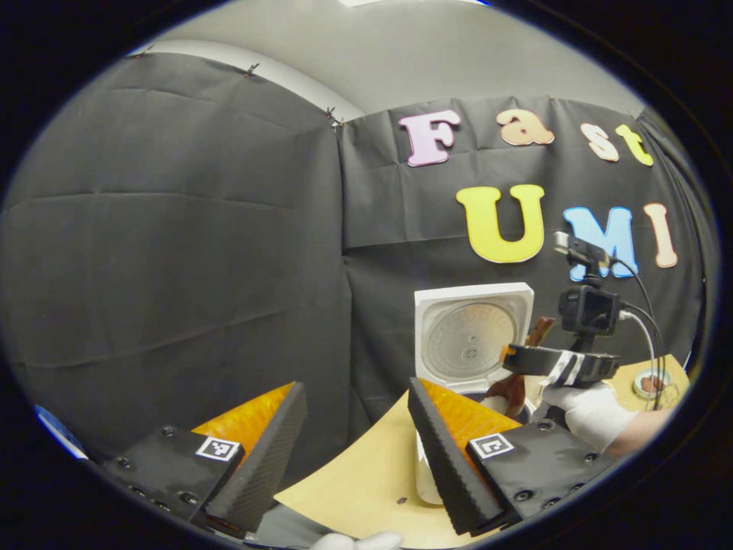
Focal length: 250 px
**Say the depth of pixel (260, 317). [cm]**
74.8 cm

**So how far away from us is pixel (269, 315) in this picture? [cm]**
77.9 cm

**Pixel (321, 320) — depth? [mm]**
978 mm

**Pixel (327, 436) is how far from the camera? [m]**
0.880 m

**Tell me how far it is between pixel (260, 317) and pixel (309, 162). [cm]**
82.0 cm

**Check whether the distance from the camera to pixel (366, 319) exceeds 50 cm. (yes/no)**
Yes

